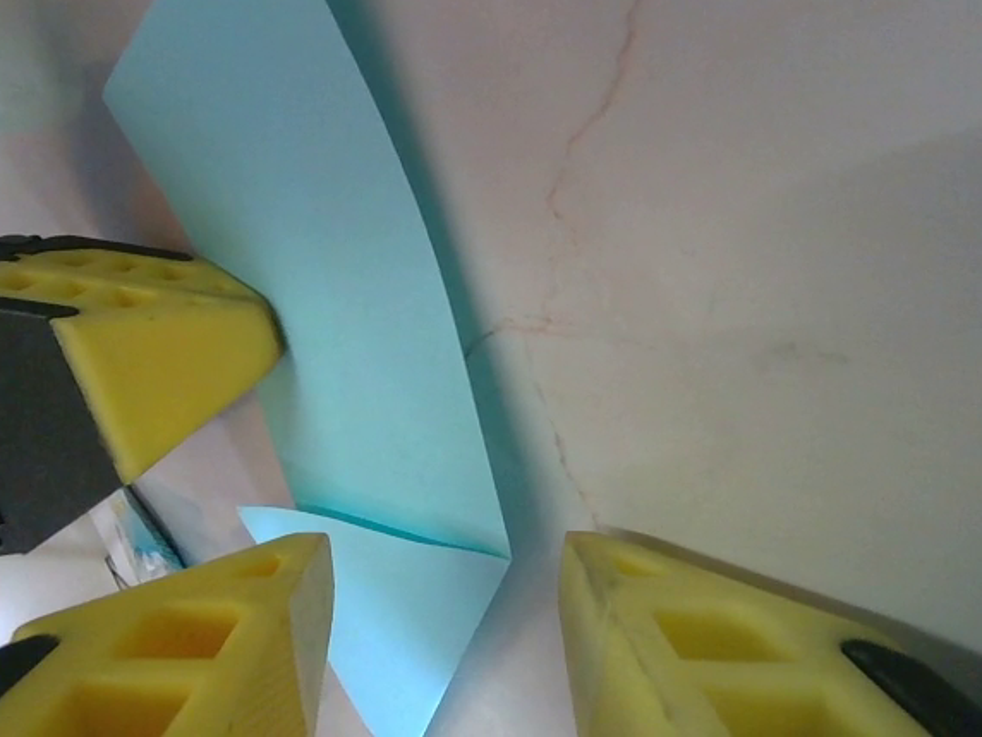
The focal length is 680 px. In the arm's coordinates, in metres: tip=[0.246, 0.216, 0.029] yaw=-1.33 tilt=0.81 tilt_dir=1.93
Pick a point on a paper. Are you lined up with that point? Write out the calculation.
Paper: pixel (237, 93)
Spot straight below the gripper: (533, 499)
Gap right in the picture ≈ -0.070 m
Gap up in the picture ≈ 0.050 m
Picture right, in the arm's axes = (cos(yaw), sin(yaw)) = (cos(-1.33), sin(-1.33)) = (0.238, -0.971)
Picture up, in the arm's axes = (-sin(yaw), cos(yaw)) = (0.971, 0.238)
Move = gap right · picture right + gap up · picture up = -0.070 · (0.238, -0.971) + 0.050 · (0.971, 0.238) = (0.032, 0.080) m
Goal = tip + move = (0.246, 0.216) + (0.032, 0.080) = (0.278, 0.296) m
Length of the move = √(0.032² + 0.080²) = 0.086 m
Lined up (within 0.02 m)? 0.086 ≥ 0.02, so no
